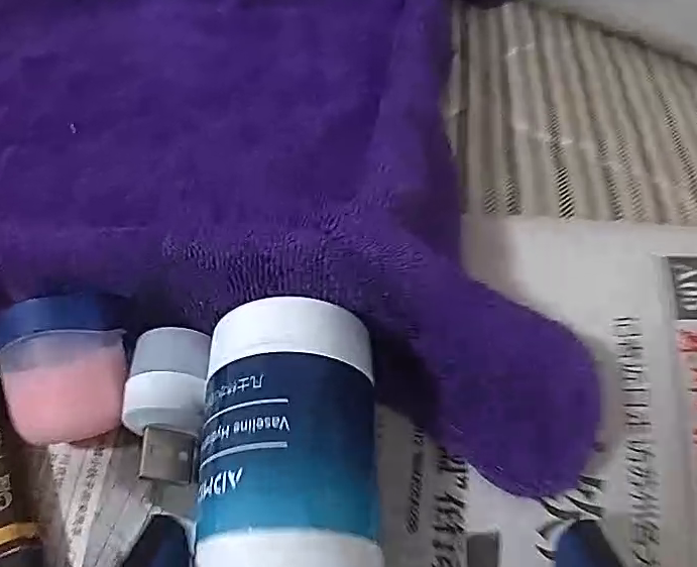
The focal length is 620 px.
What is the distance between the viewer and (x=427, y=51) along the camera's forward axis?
180 millimetres

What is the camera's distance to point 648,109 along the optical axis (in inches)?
8.40

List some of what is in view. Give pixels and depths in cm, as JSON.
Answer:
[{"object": "white-and-blue cylindrical lotion bottle", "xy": [295, 487], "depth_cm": 10.1}]

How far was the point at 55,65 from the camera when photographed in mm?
266

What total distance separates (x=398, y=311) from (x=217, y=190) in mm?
91

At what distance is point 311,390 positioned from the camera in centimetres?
11.3

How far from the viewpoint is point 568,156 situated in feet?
0.647

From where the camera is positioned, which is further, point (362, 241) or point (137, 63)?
point (137, 63)

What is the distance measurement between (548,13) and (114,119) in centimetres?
19.5

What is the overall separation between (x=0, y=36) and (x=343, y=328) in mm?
304

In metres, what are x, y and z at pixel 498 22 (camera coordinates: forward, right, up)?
(0.257, 0.065, 0.119)

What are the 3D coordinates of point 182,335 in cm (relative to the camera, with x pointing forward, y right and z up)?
(13.9, -3.8, -1.1)

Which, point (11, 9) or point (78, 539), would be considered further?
point (11, 9)

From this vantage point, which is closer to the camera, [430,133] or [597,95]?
[430,133]

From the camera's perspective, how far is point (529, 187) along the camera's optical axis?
7.41 inches

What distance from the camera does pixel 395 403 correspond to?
14.2cm

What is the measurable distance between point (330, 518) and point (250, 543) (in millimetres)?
14

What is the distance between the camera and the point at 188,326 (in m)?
0.143
